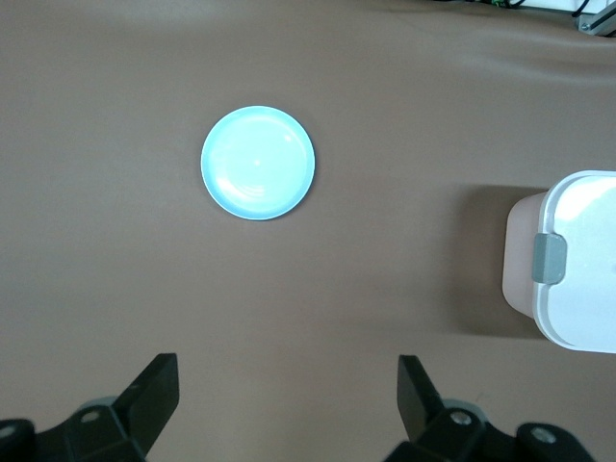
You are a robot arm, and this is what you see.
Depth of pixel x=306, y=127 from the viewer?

62.6 cm.

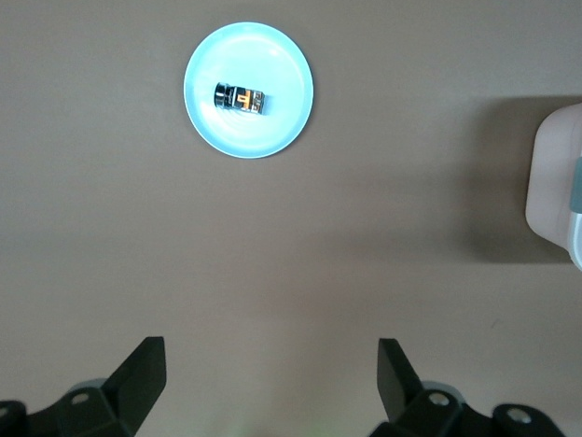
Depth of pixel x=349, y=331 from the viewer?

61.1 cm.

